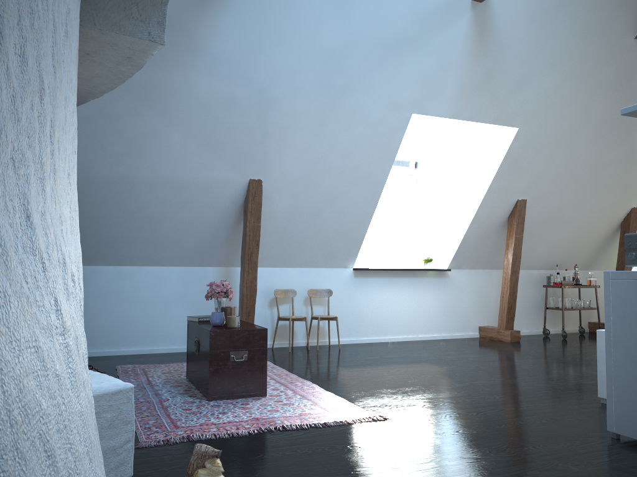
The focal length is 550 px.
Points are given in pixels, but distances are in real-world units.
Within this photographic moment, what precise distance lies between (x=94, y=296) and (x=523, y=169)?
17.1 ft

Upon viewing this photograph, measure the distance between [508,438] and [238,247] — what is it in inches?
154

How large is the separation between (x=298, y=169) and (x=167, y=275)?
6.16ft

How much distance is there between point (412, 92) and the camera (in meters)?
5.67

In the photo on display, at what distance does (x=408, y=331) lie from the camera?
7301mm

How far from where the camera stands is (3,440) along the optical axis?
37 cm

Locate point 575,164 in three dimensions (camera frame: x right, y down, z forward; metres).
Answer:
(3.28, -0.94, 7.06)

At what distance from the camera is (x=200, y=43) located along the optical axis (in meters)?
4.75

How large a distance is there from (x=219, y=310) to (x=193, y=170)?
1636 mm

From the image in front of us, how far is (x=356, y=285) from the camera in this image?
704 centimetres

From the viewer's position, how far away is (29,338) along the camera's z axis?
0.46 m

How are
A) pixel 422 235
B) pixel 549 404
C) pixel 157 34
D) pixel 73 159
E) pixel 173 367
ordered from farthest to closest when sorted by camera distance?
pixel 422 235 > pixel 173 367 > pixel 549 404 > pixel 157 34 > pixel 73 159

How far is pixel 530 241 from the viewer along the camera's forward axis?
7.75 metres

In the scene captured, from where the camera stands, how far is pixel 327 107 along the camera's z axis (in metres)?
5.50

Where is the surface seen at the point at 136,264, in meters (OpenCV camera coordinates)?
(-1.98, 0.28, 6.00)

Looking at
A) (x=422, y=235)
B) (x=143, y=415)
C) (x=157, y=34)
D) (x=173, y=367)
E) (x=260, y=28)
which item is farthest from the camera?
(x=422, y=235)

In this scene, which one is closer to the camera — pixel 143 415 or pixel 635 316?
pixel 635 316

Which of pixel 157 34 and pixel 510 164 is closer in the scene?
pixel 157 34

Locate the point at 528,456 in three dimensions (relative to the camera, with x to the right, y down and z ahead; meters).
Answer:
(1.04, 1.08, 2.73)

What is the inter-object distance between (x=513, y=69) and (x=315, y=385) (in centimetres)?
394

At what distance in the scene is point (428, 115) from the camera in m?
5.92

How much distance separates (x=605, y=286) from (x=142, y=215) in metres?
4.29

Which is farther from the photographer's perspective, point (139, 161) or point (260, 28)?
point (139, 161)
